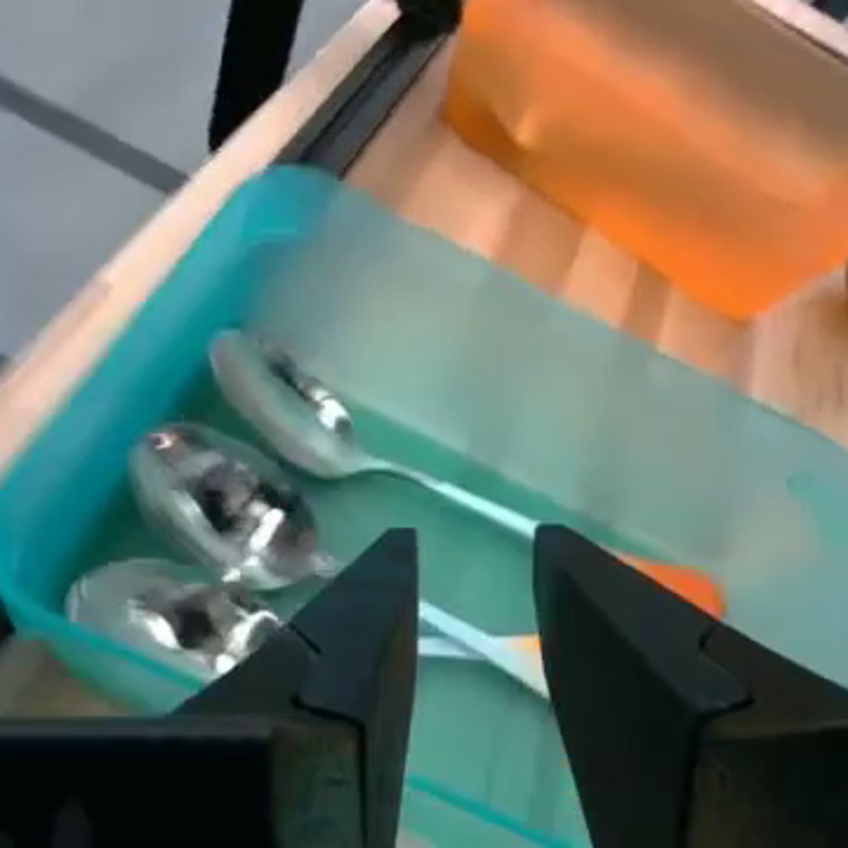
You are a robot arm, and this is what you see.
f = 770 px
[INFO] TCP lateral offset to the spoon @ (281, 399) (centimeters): 4.6 left
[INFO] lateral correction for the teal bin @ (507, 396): right
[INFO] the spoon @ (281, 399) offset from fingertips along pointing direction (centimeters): 10.0
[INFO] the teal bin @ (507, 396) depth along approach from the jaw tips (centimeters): 12.1
